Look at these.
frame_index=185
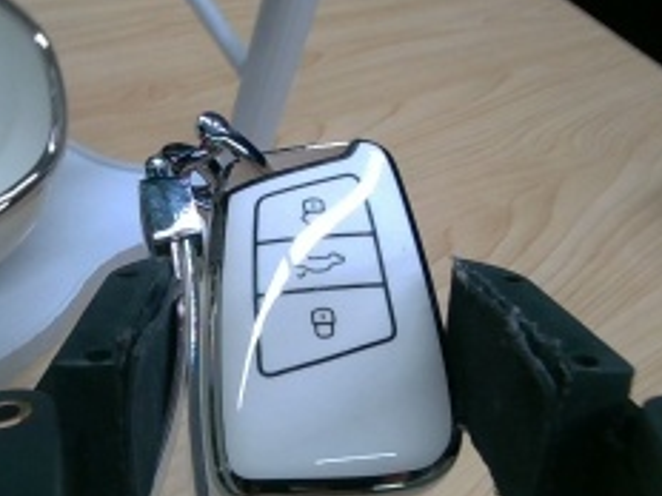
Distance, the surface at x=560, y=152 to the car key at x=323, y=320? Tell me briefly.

approx 0.370 metres

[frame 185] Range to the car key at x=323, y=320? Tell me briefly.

0.098 metres or so.

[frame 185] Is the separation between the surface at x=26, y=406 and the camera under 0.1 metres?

Yep

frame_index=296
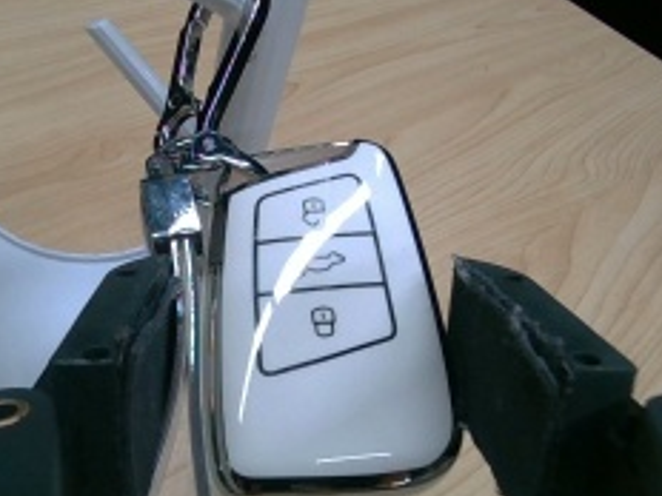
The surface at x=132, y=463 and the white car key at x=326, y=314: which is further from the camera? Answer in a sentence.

It's the white car key at x=326, y=314.

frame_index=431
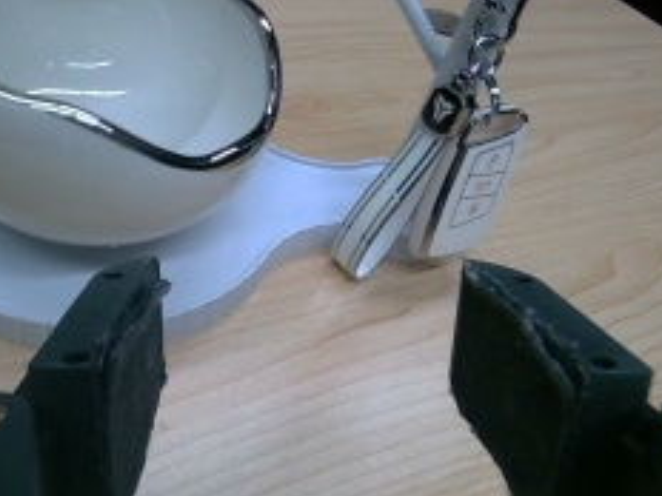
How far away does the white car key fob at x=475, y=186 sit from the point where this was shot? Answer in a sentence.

That's 0.268 metres.

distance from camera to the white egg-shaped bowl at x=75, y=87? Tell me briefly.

About 0.255 metres.

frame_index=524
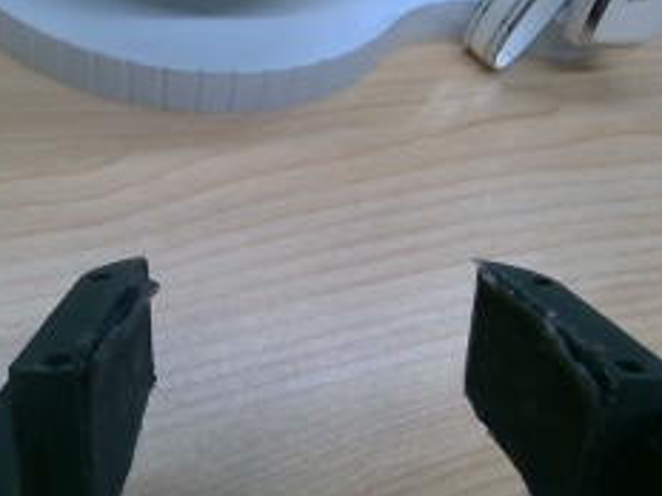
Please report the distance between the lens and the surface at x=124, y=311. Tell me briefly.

Estimated at 0.082 metres.

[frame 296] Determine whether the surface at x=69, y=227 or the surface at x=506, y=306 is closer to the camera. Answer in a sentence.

The surface at x=506, y=306 sits closer.

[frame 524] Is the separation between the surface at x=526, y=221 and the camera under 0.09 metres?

Nope

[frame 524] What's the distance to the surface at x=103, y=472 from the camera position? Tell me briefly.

Roughly 0.071 metres.

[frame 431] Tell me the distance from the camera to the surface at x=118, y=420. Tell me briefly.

About 0.073 metres.

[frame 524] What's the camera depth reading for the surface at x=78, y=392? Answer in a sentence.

Its depth is about 0.065 metres.

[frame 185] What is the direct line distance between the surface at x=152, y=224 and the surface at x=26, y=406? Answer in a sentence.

It comes to 0.045 metres.

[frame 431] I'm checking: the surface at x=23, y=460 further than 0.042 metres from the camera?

Yep

